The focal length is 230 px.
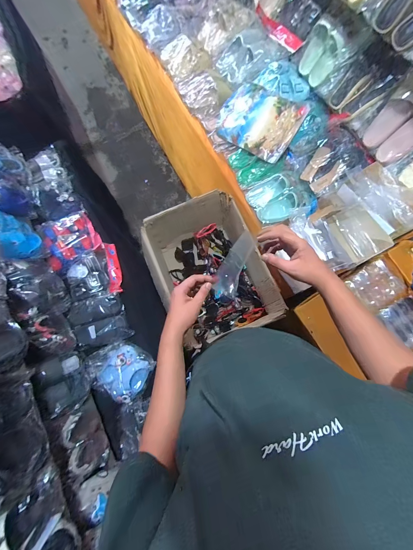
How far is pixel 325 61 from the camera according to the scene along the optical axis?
850mm

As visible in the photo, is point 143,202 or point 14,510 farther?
point 143,202

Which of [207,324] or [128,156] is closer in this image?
[207,324]

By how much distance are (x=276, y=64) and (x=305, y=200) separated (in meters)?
0.58

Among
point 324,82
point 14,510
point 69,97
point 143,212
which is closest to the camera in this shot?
point 14,510

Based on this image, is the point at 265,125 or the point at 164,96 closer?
the point at 265,125

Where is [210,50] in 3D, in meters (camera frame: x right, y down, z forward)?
(0.019, -1.042, 1.048)

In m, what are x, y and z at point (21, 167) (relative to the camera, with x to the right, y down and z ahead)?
(-0.739, -0.427, 0.902)

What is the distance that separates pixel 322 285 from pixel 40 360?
697mm

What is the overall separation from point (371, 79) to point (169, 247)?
964 mm

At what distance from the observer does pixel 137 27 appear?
1.12 meters

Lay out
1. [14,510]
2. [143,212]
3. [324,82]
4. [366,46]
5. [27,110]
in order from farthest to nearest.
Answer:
[143,212] → [27,110] → [324,82] → [366,46] → [14,510]

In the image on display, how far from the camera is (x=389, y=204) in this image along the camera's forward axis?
73.1cm

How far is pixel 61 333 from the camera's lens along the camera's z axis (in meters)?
0.68

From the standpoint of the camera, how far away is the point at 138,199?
1745 millimetres

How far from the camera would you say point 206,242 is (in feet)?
3.53

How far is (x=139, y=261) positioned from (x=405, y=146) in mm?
1152

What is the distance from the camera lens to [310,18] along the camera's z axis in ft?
2.80

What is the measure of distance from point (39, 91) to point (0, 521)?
163.4 cm

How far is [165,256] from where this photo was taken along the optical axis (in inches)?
42.23

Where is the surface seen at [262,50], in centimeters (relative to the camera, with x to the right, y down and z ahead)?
(23.4, -93.4, 93.9)

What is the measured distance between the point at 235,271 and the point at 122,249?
0.55 m

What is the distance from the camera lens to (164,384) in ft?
1.39
